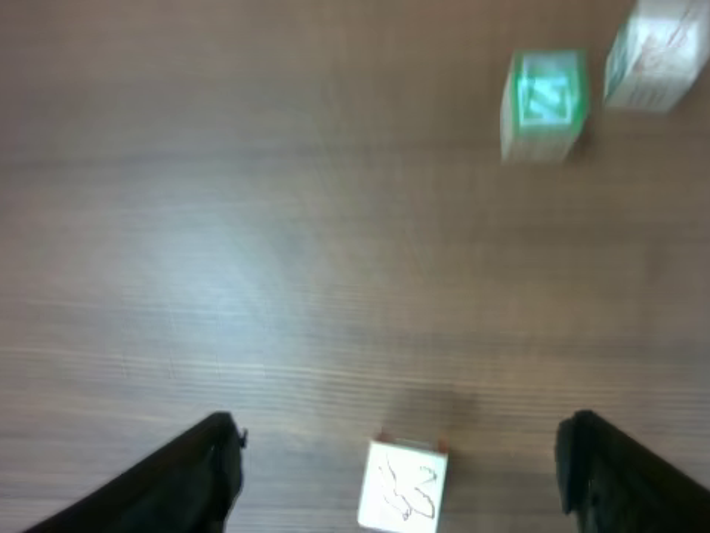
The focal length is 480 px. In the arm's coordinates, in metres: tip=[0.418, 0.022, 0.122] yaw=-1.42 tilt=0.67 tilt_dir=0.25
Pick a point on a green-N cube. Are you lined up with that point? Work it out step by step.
Green-N cube: pixel (545, 108)
Going straight down, the gripper lands at: (423, 402)
Offset right in the image: about 0.053 m
Offset up in the image: about 0.124 m
Image right, in the arm's axes = (cos(yaw), sin(yaw)) = (cos(-1.42), sin(-1.42)) = (0.150, -0.989)
Image up, in the arm's axes = (-sin(yaw), cos(yaw)) = (0.989, 0.150)
Move = offset right * image right + offset up * image up = 0.053 * (0.150, -0.989) + 0.124 * (0.989, 0.150) = (0.131, -0.034) m
Goal = tip + move = (0.418, 0.022) + (0.131, -0.034) = (0.549, -0.012) m
Distance to move = sqrt(0.131^2 + (-0.034)^2) = 0.135 m
Lined up (within 0.02 m)? 0.135 >= 0.02, so no
